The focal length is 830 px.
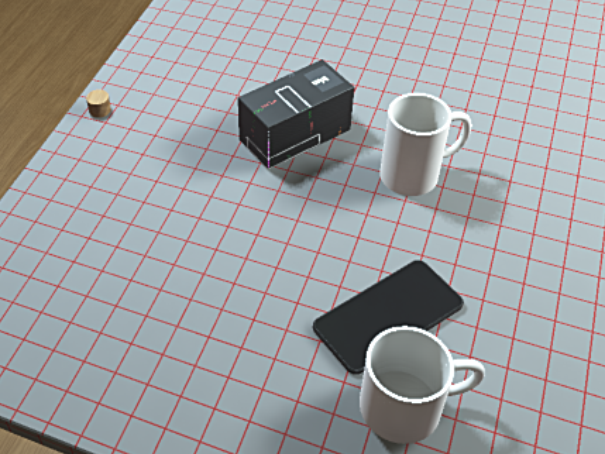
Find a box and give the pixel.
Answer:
(295,113)

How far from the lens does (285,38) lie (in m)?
1.228

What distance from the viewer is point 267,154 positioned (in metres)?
1.034

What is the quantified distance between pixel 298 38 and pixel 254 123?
26.0 centimetres

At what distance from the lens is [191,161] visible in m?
1.062

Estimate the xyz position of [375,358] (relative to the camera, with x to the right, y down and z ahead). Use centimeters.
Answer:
(7.0, 12.8, 83.8)

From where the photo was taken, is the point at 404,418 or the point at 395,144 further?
the point at 395,144

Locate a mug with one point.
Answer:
[418, 151]

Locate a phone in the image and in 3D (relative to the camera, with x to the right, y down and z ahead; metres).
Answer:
(387, 309), at (0.089, 0.087, 0.920)

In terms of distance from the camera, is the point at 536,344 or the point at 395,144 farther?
the point at 395,144

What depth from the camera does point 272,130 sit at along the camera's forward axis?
100.6 centimetres

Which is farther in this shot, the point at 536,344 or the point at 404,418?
the point at 536,344

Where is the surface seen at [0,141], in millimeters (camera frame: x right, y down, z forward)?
(-852, -239, 2271)

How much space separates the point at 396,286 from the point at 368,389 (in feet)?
0.547

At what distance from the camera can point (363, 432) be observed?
0.838 metres

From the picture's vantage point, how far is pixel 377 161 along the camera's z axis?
1.072 metres

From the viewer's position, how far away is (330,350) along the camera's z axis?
0.890 metres

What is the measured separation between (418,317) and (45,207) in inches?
18.18

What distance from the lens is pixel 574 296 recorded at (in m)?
0.951

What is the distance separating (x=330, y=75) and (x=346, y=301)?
30.5cm
